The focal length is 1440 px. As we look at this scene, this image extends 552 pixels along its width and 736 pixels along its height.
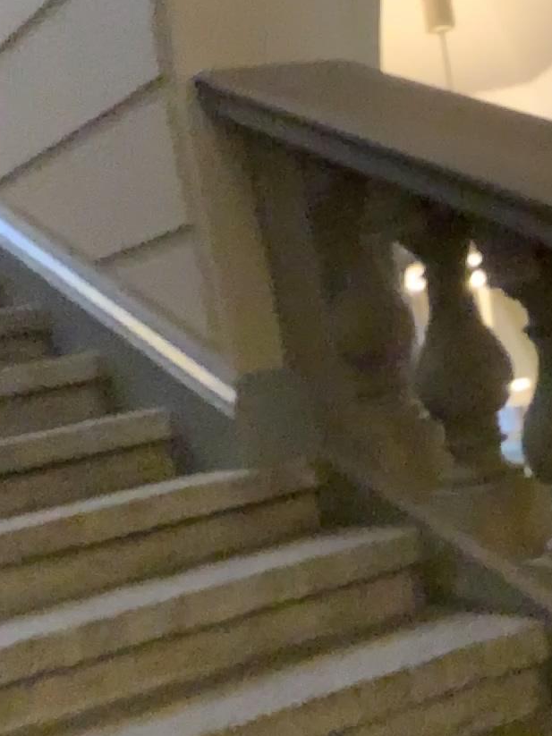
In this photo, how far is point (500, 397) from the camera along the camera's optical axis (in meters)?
2.54

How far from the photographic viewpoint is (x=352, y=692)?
2189 millimetres

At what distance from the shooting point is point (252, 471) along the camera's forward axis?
9.58 feet

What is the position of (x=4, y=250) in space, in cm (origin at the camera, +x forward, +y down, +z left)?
(381, -31, 71)

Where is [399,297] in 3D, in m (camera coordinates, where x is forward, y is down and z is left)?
(2.70, -0.13, -0.23)

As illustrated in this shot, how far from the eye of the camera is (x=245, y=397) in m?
2.97

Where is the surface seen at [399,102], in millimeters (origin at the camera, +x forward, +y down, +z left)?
(2676, -479, -225)

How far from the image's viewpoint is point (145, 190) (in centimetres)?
320

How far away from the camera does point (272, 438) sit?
9.66ft

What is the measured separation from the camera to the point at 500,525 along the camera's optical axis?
2500 mm

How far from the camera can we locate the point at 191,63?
9.72 ft

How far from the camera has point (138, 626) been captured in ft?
7.87
